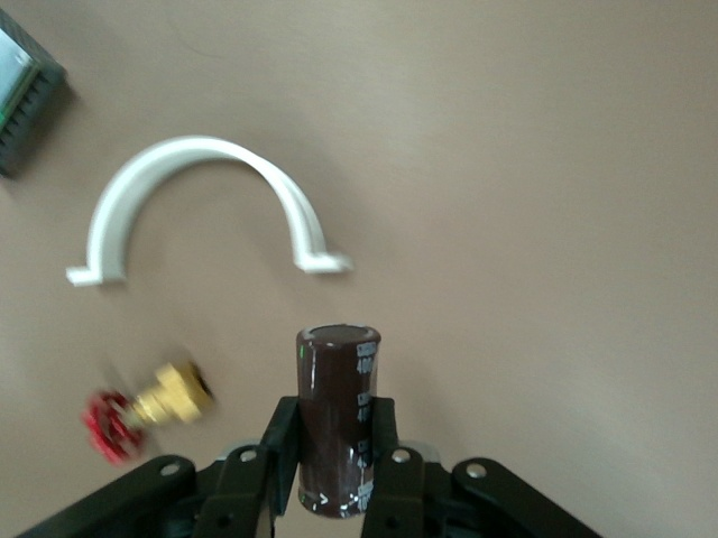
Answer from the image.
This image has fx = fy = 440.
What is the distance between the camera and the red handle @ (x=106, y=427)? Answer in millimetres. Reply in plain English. From where the picture was taken, the red handle @ (x=106, y=427) is about 292 mm away.
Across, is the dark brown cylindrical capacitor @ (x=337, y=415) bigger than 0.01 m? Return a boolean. true
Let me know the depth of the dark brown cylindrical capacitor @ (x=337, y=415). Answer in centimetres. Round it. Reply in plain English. The dark brown cylindrical capacitor @ (x=337, y=415) appears at a camera distance of 14 cm.
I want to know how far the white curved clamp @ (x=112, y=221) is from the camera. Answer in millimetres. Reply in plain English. In camera coordinates, the white curved clamp @ (x=112, y=221) has a depth of 305 mm.
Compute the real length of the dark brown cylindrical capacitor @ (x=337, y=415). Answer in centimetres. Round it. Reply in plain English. Based on the photo, the length of the dark brown cylindrical capacitor @ (x=337, y=415) is estimated at 7 cm.
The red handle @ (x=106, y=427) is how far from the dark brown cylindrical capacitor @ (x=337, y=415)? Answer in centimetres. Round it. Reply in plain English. The distance separating the dark brown cylindrical capacitor @ (x=337, y=415) and the red handle @ (x=106, y=427) is roughly 23 cm.
